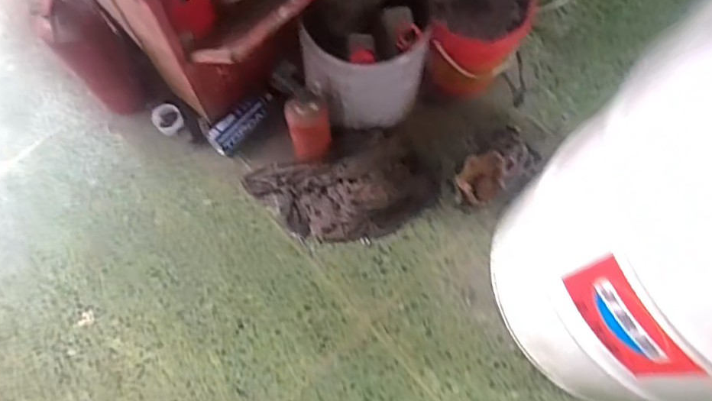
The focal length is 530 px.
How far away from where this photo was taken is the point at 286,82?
3.489ft

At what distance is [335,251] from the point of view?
1196mm

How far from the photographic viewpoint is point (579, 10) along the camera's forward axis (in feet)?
4.44

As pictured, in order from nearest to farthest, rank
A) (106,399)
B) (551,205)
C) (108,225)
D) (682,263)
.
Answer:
(682,263) < (551,205) < (106,399) < (108,225)

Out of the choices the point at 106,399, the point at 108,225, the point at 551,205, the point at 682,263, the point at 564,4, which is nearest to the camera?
the point at 682,263

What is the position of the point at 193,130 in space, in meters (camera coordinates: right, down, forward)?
(-0.389, -0.168, 1.271)

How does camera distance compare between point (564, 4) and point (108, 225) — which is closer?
point (108, 225)

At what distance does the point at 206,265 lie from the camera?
1.19m

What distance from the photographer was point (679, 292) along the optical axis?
59.4 cm

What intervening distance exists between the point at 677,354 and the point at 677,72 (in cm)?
33.8

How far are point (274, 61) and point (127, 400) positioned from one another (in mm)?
810

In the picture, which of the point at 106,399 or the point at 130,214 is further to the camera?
the point at 130,214

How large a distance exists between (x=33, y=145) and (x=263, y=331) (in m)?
0.73

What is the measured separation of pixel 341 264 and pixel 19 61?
100.3 cm

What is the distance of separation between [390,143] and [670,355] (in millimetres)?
675

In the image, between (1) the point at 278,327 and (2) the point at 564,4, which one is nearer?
(1) the point at 278,327

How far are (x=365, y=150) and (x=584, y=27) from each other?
665 millimetres

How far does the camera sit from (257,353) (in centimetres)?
113.5

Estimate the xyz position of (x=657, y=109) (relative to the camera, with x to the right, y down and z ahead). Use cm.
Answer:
(34.1, -10.3, 60.5)

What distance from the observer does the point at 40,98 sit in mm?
1327

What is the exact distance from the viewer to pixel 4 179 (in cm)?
127.2

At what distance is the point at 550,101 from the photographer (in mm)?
1314

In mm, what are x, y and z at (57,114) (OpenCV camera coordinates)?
(-743, -215, 1316)
